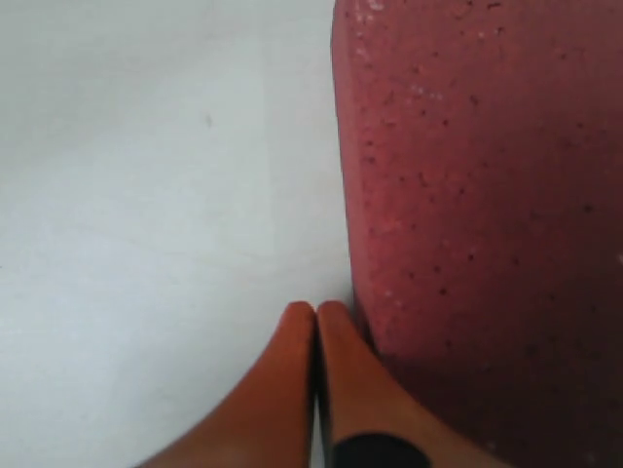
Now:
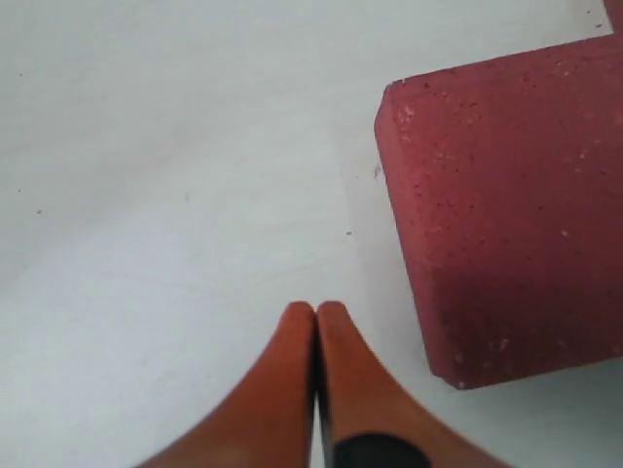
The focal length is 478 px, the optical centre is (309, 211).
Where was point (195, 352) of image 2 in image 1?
[218, 359]
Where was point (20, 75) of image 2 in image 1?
out of view
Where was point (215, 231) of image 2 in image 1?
[262, 177]
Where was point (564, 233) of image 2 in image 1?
out of view
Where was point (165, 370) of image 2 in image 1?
[172, 381]
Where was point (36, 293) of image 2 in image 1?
out of view
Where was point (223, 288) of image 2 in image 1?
[268, 265]
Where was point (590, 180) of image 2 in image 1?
out of view
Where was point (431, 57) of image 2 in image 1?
out of view
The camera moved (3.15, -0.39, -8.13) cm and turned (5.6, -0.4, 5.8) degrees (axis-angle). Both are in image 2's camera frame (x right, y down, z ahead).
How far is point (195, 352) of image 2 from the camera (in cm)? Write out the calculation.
In image 1: (218, 359)
Lens distortion: small
Without the rotation = (218, 359) rotated by (-5.6, 0.4, -5.8) degrees = (237, 420)
Disparity in y = 420 − 352 = 68 px
Pixels from centre = 420 − 211 = 209 px
Depth = (focal length × move down − pixels from centre × move ahead) ÷ disparity = (478 × (-0.39) − 209 × (-8.13)) ÷ 68 = (-186.42 − (-1699.17)) ÷ 68 = 1512.75 ÷ 68 = 22.2 cm
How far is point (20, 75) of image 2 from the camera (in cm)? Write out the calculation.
In image 1: out of view, so can't triangulate
Depth by eye ≈ 24.8 cm
